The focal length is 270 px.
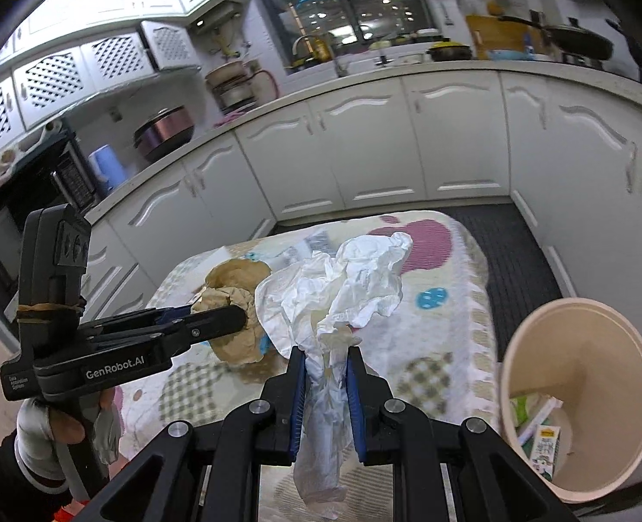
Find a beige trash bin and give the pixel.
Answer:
(577, 418)

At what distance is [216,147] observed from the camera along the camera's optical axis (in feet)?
3.944

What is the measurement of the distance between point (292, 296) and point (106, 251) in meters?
0.891

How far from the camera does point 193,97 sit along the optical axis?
152.1 centimetres

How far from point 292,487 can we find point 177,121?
1405mm

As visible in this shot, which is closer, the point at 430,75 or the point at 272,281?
the point at 272,281

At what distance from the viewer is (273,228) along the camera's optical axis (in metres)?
1.645

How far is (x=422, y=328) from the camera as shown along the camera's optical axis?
0.774 ft

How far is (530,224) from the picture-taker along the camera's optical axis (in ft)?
2.882

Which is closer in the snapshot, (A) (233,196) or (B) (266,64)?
(A) (233,196)

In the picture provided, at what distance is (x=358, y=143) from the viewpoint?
1.222 meters

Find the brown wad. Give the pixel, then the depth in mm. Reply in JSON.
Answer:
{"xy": [239, 347], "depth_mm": 177}

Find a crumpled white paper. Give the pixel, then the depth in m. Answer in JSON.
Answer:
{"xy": [339, 293], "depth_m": 0.107}

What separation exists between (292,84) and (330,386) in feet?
6.373

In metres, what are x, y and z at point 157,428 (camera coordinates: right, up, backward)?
(-0.199, -0.195, -0.227)

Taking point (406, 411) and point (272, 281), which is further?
point (272, 281)

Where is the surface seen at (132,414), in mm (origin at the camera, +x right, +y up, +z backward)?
(-262, -204, -253)

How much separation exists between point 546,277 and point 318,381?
1043 mm

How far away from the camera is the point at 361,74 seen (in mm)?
977

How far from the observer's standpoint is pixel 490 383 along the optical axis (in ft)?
0.559
